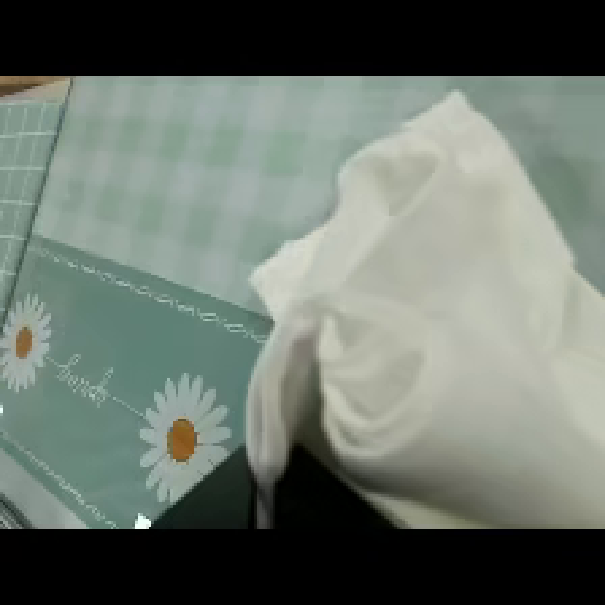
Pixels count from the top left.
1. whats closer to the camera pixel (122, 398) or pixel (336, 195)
Pixel (336, 195).
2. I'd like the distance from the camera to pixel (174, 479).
568 mm, roughly.
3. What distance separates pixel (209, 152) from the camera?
About 603 mm from the camera.
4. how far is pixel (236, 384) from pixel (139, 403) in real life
Estimated: 131 mm.
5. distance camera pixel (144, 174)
Maybe 666 mm.
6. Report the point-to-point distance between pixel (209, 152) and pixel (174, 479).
Straight line: 314 mm.
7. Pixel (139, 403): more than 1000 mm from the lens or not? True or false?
False.
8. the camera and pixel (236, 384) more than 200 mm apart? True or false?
True.
